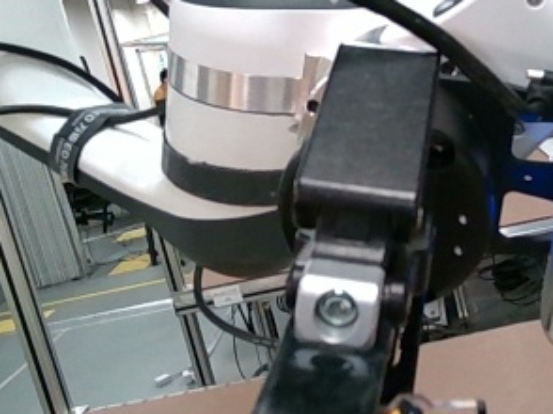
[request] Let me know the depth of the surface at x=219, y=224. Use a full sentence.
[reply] Relative to the camera, the surface at x=219, y=224 sits at a depth of 33.5 centimeters.
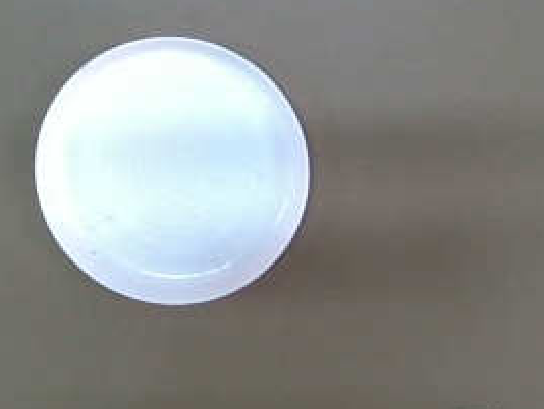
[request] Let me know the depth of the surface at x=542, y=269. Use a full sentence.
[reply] Relative to the camera, the surface at x=542, y=269 sits at a depth of 56.5 centimeters.
